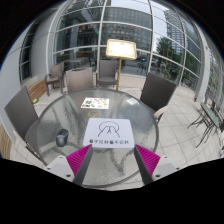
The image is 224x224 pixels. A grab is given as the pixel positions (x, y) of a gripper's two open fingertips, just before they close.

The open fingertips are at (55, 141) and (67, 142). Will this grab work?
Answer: Yes

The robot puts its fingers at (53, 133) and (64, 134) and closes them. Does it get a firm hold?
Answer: No

